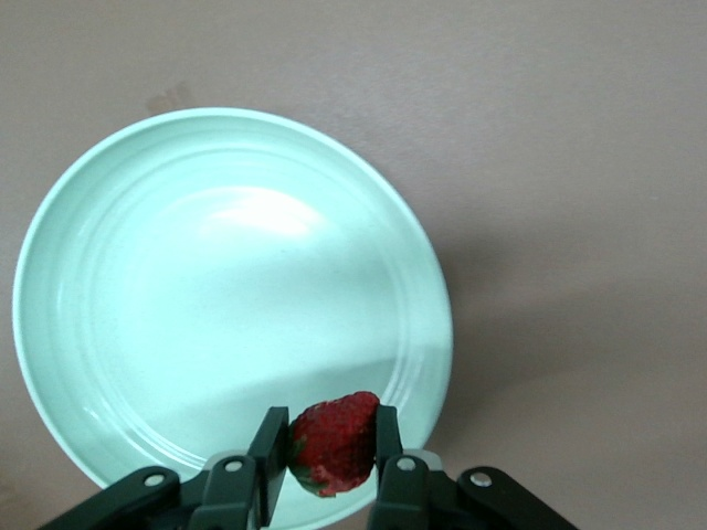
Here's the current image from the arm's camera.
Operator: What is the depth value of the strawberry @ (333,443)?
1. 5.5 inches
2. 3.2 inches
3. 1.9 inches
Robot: 1
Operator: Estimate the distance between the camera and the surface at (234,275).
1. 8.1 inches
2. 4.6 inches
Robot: 1
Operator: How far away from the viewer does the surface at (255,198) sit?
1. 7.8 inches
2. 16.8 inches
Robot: 1
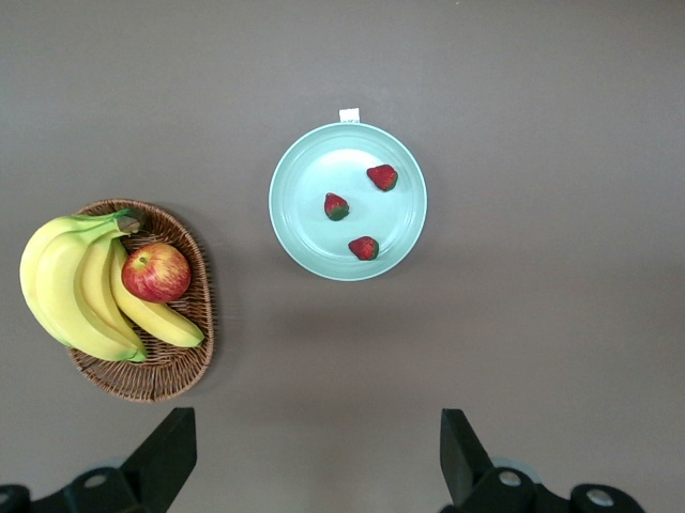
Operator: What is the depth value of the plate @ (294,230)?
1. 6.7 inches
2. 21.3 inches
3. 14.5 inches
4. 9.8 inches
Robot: 2
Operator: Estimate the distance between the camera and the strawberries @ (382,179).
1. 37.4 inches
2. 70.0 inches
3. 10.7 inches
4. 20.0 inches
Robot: 4
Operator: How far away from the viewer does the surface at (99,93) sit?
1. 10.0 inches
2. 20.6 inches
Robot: 2
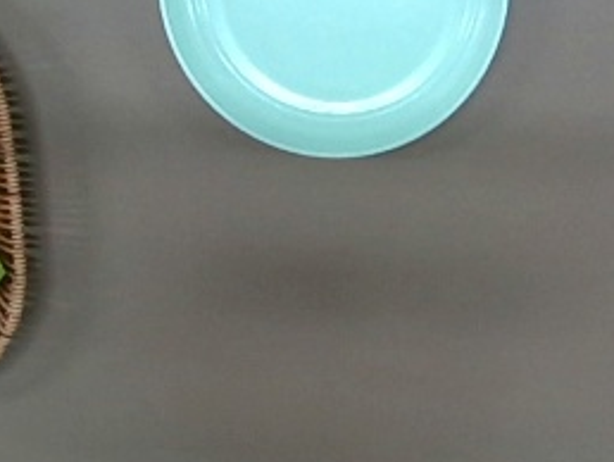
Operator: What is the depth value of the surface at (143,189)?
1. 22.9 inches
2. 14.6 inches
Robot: 1
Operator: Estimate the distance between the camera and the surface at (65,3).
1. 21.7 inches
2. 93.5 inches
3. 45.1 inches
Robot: 1
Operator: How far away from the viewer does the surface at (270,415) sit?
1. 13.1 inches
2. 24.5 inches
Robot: 2
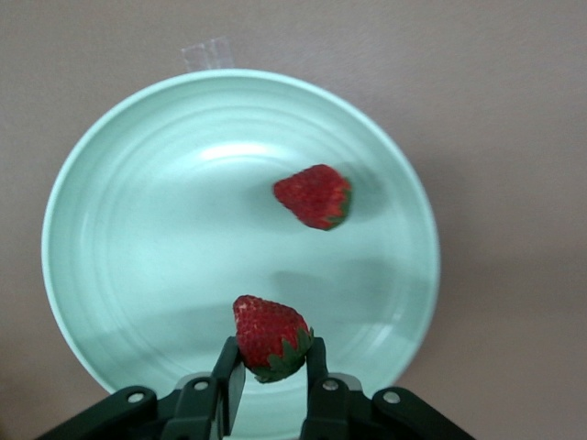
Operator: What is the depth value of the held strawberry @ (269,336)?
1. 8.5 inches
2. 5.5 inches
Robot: 2
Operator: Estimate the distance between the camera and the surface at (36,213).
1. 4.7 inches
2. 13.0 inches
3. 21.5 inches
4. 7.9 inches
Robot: 4
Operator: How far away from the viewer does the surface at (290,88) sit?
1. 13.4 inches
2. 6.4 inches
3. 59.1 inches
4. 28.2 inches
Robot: 2
